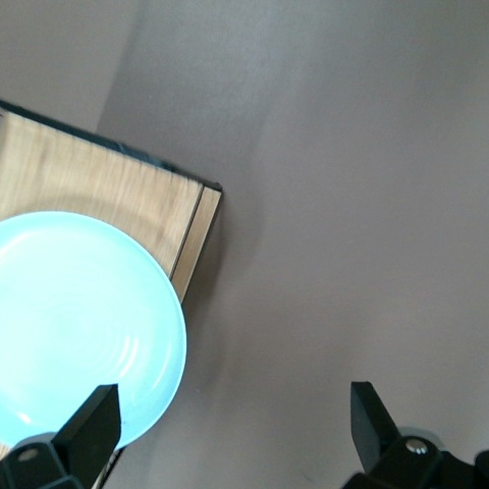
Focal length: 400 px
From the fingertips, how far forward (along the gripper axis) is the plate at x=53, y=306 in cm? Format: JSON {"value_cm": 13.4}
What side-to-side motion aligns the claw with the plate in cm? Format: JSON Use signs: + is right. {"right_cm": -14.5}
